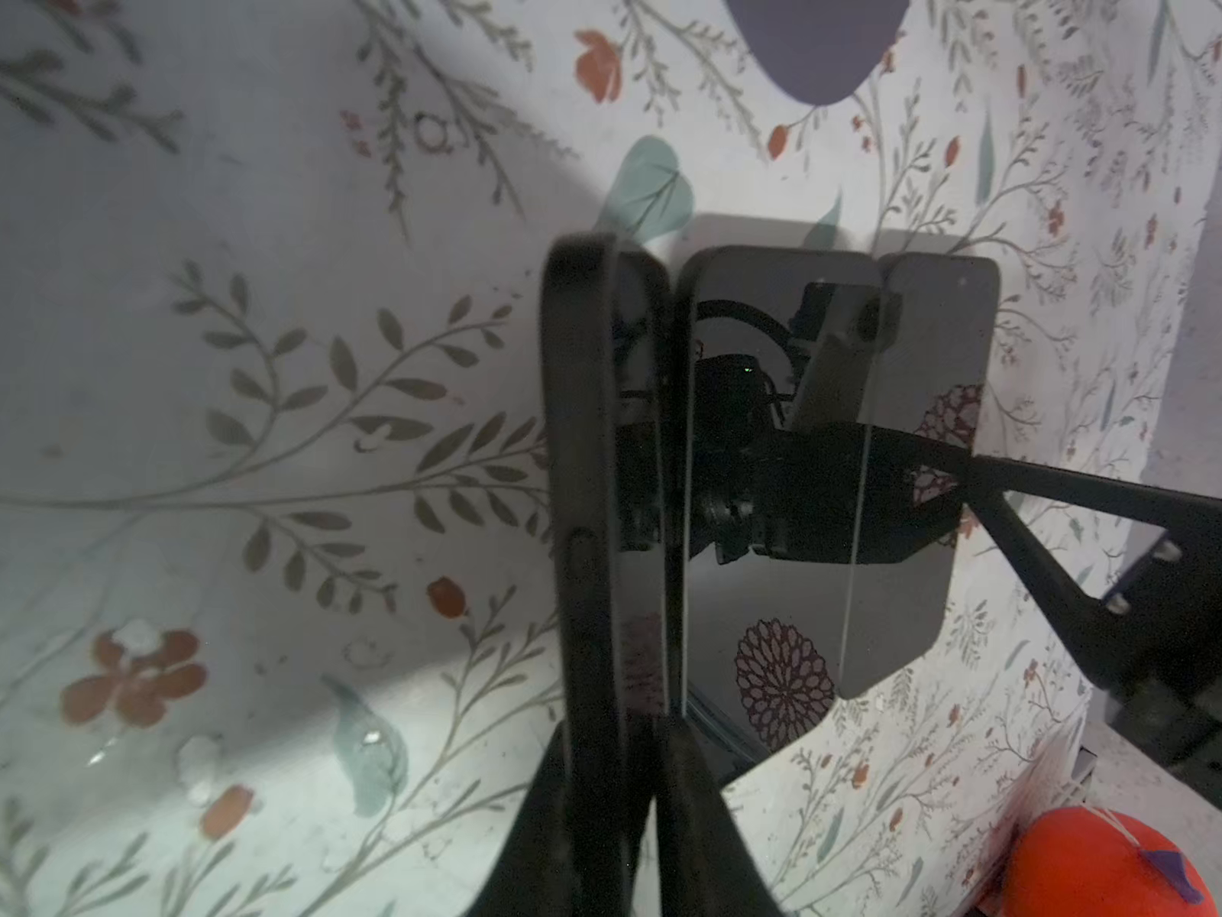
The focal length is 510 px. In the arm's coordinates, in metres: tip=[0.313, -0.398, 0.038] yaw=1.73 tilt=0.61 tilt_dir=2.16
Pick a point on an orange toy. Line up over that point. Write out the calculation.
Orange toy: at (1079, 870)
Where the gripper would land: (544, 654)
Error right in the image ~ 0.332 m
Error up in the image ~ -0.235 m
Image right, in the arm's axes = (cos(yaw), sin(yaw)) = (cos(1.73), sin(1.73)) = (-0.159, 0.987)
Image up, in the arm's axes = (-sin(yaw), cos(yaw)) = (-0.987, -0.159)
Move = error right * image right + error up * image up = 0.332 * (-0.159, 0.987) + (-0.235) * (-0.987, -0.159) = (0.179, 0.365) m
Goal = tip + move = (0.313, -0.398) + (0.179, 0.365) = (0.492, -0.033) m
Length of the move = sqrt(0.179**2 + 0.365**2) = 0.407 m
Lined up before moving (within 0.02 m)? 0.407 >= 0.02, so no
